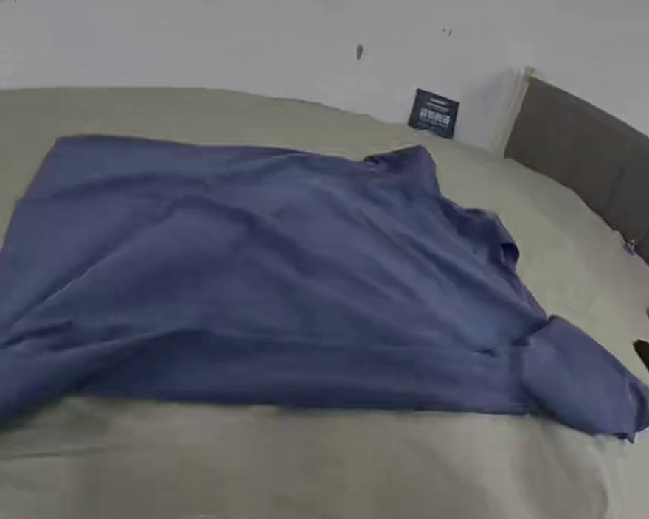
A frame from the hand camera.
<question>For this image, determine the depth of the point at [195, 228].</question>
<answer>It's roughly 368 mm from the lens.</answer>
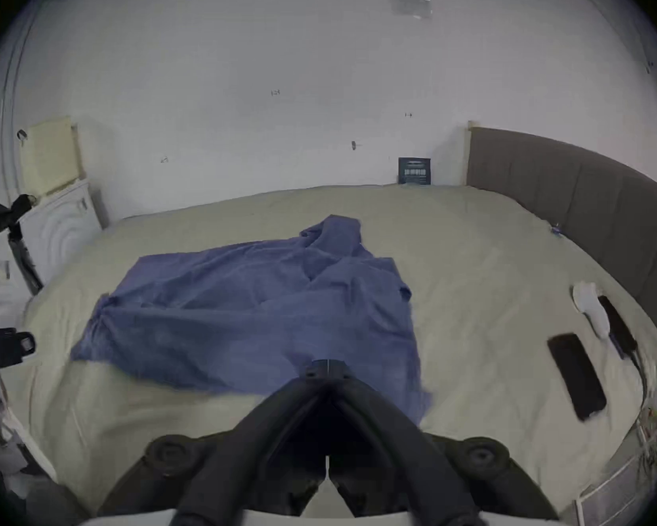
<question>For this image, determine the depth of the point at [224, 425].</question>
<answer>It's roughly 185 mm from the lens.</answer>
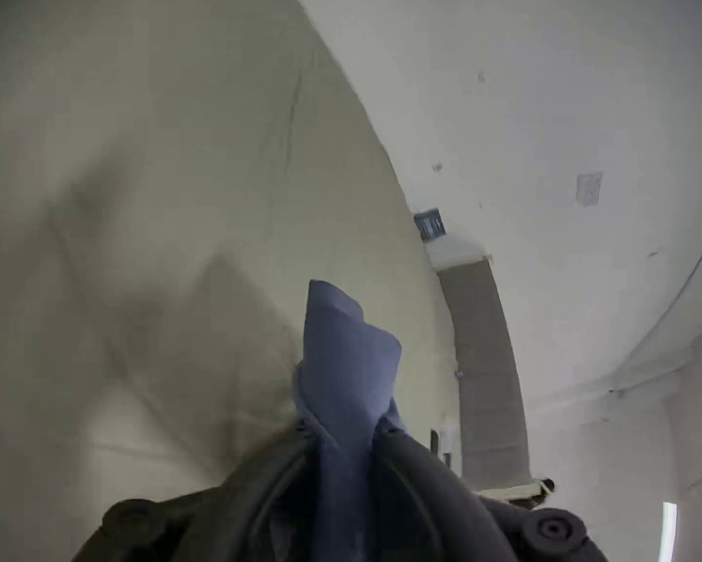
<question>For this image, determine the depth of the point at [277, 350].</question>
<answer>It's roughly 223 mm from the lens.</answer>
